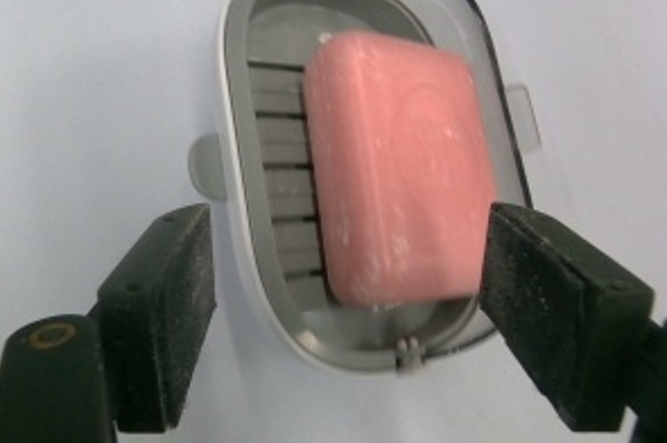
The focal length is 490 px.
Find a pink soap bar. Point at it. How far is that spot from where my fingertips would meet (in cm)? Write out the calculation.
Where the fingertips would meet: at (350, 245), depth: about 11.2 cm
Pink soap bar: at (396, 134), depth: about 13.4 cm
Ahead = object depth - fingertip depth = 13.4 - 11.2 = 2.2 cm
Right of the fingertips: about 1.5 cm
Down from the fingertips: about -2.9 cm
Straight-line distance = sqrt(ahead^2 + right^2 + down^2) = sqrt(2.2^2 + 1.5^2 + (-2.9)^2) = 3.9 cm
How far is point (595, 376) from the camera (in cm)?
6.8
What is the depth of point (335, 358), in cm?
12.7
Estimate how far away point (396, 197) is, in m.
0.130
